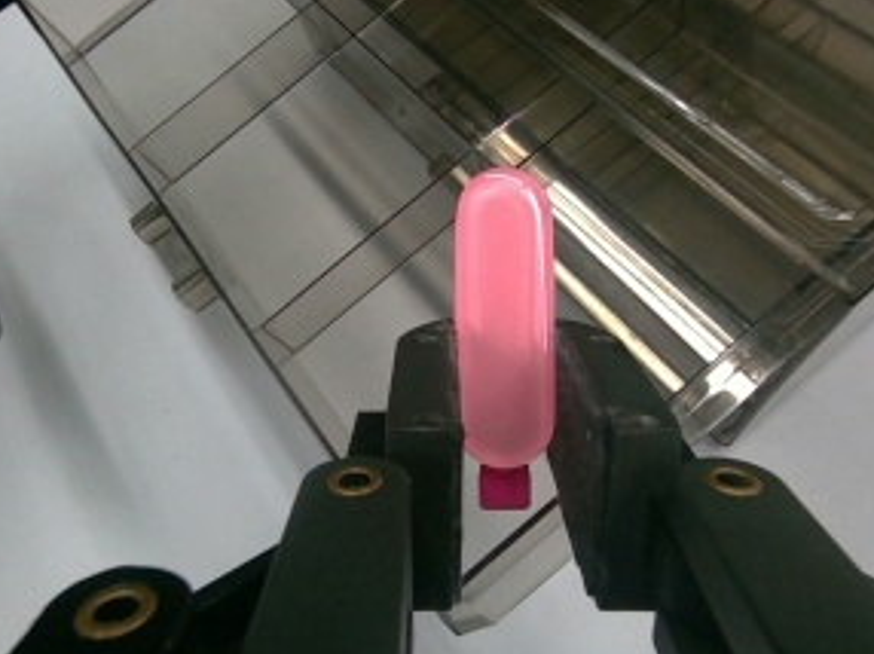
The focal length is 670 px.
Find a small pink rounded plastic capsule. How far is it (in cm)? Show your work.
Location: (505, 322)
Edge pixels: (504, 169), (504, 508)
Size in pixels = 508 - 169 = 339 px
Actual size ≈ 4.6 cm
Depth = focal length · actual size / size in pixels = 670 · 4.6 / 339 = 9.1 cm
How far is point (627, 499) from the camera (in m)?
0.07
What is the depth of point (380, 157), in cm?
26.9
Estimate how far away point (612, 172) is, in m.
0.24
